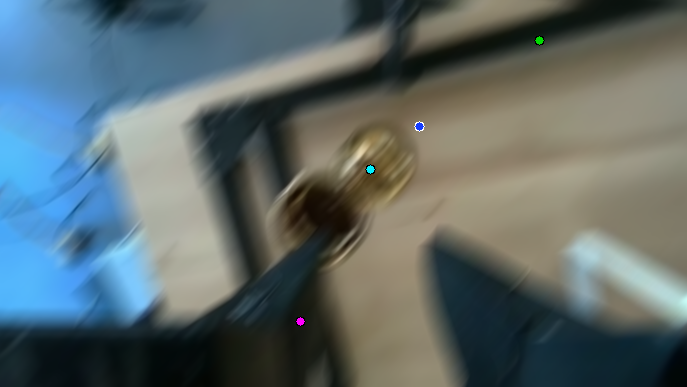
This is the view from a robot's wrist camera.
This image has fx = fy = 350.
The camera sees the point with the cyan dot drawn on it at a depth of 311 mm.
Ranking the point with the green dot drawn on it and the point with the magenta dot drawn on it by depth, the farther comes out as the point with the green dot drawn on it.
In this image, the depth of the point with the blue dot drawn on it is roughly 301 mm.
